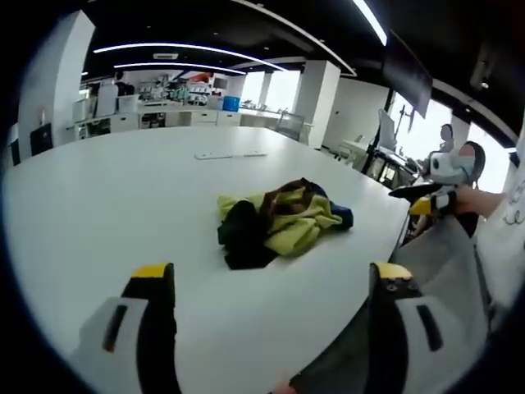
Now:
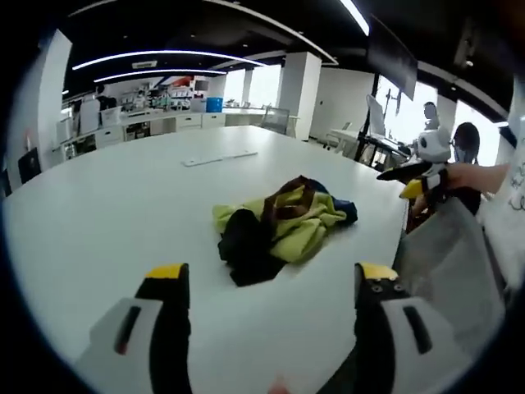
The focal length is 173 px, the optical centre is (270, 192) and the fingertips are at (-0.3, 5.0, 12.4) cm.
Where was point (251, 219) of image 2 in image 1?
[250, 211]
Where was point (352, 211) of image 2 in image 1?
[348, 217]
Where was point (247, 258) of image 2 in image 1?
[243, 246]
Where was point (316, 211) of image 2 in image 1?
[312, 211]
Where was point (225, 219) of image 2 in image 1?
[228, 208]
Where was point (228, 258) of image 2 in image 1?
[226, 243]
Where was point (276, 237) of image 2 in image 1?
[272, 230]
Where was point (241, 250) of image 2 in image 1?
[238, 238]
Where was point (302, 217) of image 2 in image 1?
[298, 215]
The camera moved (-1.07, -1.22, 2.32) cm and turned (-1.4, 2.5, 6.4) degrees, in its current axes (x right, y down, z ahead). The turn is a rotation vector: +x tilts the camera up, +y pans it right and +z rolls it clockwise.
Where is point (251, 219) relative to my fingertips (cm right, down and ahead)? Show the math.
In image 1: (250, 211)
Lens distortion: small
Corrected for the turn = (250, 211) rotated by (1.4, -2.5, -6.4) degrees = (244, 209)
Parallax in y = 209 - 219 = -10 px
Pixels from centre = 209 - 192 = 17 px
Depth = (focal length × move down - pixels from centre × move ahead) / parallax = (173 × (-1.22) - 17 × 2.32) / (-10) = (-211.06 - 39.44) / (-10) = -250.5 / (-10) = 25.1 cm
Right of the camera = (x - centre x) × depth / focal length = (251 - 270) × 25.1 / 173 = -2.8 cm
Down from the camera = (y - centre y) × depth / focal length = (219 - 192) × 25.1 / 173 = 3.9 cm
Offset = (right, down, depth) - fingertips = (-2.8, 3.9, 25.1) - (-0.3, 5.0, 12.4) = (-2.5, -1.1, 12.7) cm
Between the fingers? no
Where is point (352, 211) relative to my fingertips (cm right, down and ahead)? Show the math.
In image 1: (348, 217)
Lens distortion: small
Corrected for the turn = (348, 217) rotated by (1.4, -2.5, -6.4) degrees = (341, 204)
Parallax in x = 341 - 352 = -11 px
Pixels from centre = 341 - 270 = 71 px
Depth = (focal length × move right - pixels from centre × move ahead) / parallax = (173 × (-1.07) - 71 × 2.32) / (-11) = (-185.11 - 164.72) / (-11) = -349.83 / (-11) = 31.8 cm
Right of the camera ≈ 16.5 cm
Down from the camera ≈ 3.9 cm
Offset = (right, down, depth) - fingertips = (16.5, 3.9, 31.8) - (-0.3, 5.0, 12.4) = (16.8, -1.1, 19.4) cm
Between the fingers? no
